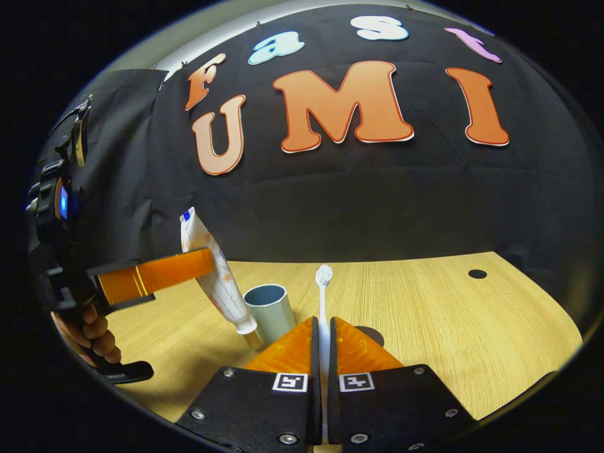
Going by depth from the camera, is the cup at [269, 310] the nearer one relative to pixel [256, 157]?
yes

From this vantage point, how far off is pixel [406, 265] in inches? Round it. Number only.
19

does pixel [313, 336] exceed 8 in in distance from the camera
no

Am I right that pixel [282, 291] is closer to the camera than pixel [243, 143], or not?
yes

